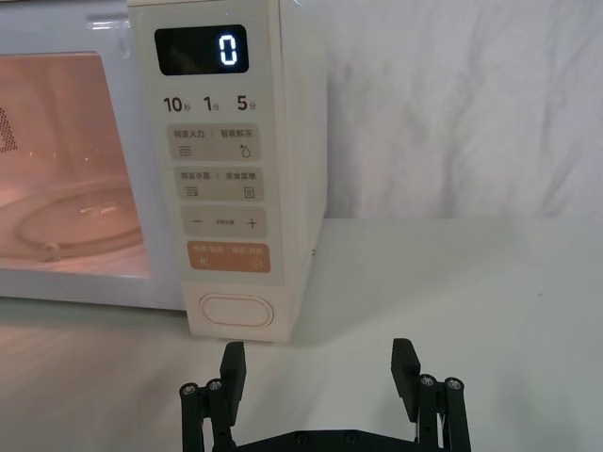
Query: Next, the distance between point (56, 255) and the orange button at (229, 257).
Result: Roughly 210 mm
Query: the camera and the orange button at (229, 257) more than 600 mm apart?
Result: Nope
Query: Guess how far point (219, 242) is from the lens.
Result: Roughly 253 mm
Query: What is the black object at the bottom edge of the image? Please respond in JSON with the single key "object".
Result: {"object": "gripper"}
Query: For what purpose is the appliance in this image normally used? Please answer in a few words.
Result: Heating or cooking food.
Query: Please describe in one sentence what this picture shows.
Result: A white microwave oven with a lit interior and a control panel stands on a pale surface in front of a light backdrop, with the black jaws of a gripper visible at the bottom.
